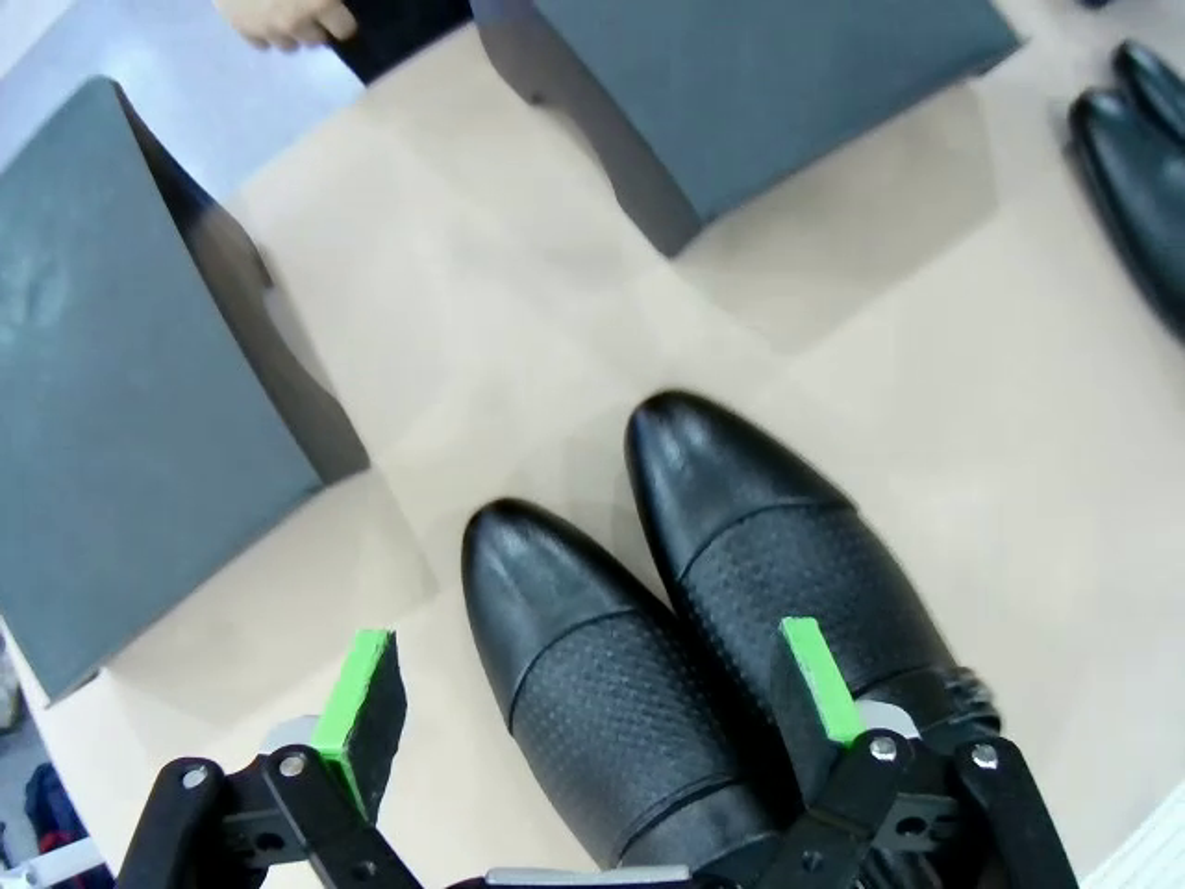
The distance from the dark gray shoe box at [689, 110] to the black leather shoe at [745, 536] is 6 inches.
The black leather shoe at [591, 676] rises 4 inches from the table.
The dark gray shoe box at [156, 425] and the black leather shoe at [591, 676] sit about 8 inches from each other.
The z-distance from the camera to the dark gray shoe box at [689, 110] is 9 inches.
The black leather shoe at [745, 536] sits 9 inches from the camera.
